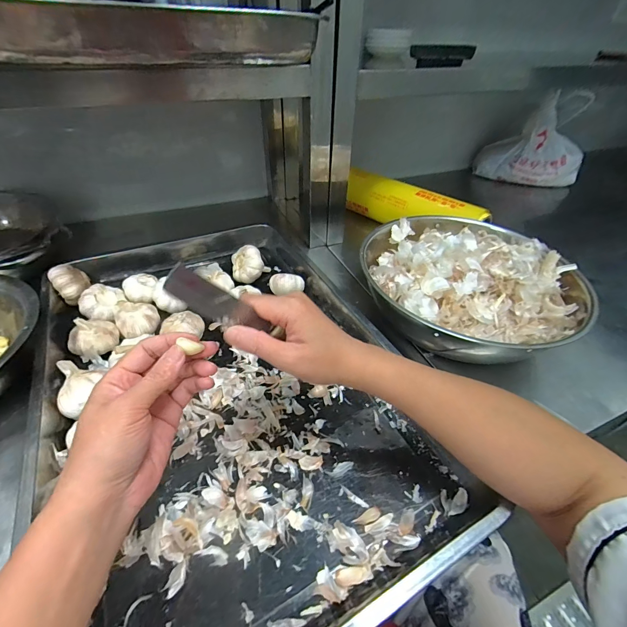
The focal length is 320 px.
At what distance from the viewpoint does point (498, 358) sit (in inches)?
15.75

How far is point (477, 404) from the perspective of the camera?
26.9 centimetres

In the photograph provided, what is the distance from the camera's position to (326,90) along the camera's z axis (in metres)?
0.512

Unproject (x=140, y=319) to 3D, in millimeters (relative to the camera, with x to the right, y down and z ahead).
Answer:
(-242, 8, 448)

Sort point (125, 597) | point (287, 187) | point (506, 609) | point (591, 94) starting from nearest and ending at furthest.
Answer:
point (125, 597), point (506, 609), point (287, 187), point (591, 94)

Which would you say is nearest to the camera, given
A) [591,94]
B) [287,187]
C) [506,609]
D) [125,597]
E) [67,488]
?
[67,488]

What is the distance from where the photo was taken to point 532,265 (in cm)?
48.0

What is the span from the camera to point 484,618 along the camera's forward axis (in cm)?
47.3

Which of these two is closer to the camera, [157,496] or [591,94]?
[157,496]

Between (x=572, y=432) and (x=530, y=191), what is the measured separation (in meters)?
1.012

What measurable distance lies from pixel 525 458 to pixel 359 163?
1.281 m

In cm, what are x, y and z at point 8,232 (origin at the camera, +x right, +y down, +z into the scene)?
(-66.6, -17.8, 70.1)

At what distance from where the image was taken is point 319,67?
486mm

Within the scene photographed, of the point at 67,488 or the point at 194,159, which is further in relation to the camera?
the point at 194,159

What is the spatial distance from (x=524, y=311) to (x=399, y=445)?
243mm

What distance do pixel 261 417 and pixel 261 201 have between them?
27.82 inches

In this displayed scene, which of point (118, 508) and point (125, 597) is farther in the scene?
point (125, 597)

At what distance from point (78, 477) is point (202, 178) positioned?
116.8 centimetres

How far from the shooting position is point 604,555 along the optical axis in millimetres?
217

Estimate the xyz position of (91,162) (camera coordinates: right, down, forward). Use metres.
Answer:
(-0.741, -0.503, 1.067)

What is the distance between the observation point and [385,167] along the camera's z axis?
4.157 ft

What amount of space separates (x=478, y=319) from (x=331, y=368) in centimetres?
25.0

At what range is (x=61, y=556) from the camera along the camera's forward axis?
18.7cm
